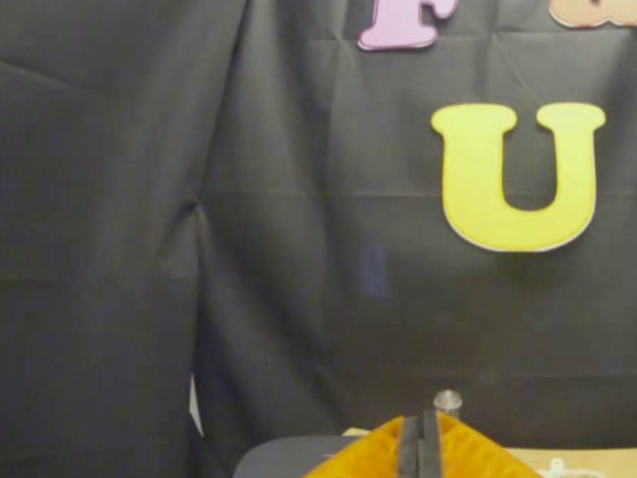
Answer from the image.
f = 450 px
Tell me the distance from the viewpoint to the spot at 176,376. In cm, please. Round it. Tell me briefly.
I'd say 95 cm.
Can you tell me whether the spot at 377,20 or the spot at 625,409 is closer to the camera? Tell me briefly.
The spot at 625,409 is closest.
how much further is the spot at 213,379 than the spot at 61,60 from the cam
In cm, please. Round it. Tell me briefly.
Close to 33 cm.
